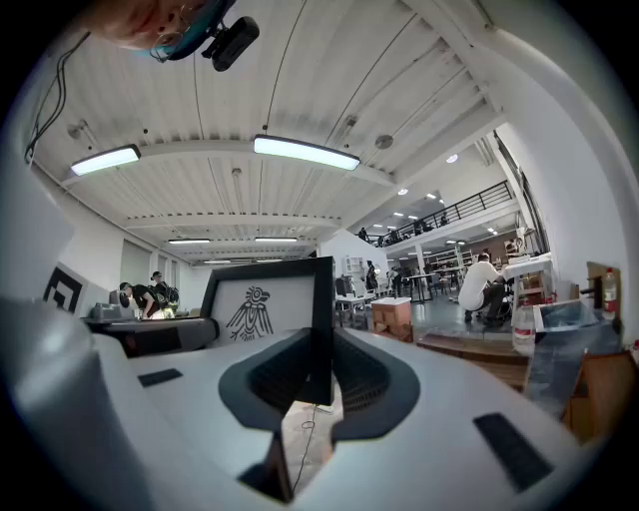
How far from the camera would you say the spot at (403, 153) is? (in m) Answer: About 1.88 m.
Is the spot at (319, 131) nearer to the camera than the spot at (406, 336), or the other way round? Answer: The spot at (319, 131).
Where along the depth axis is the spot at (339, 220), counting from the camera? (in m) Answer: About 4.07 m.
